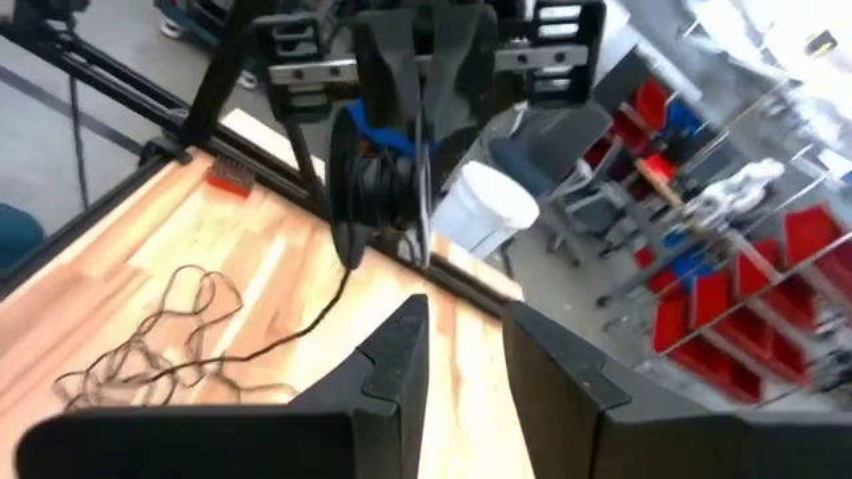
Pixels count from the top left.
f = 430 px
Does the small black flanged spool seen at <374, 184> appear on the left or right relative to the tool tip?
Left.
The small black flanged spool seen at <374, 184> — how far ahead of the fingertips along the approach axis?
71 mm.
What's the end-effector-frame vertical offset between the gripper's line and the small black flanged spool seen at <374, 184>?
17 mm up.
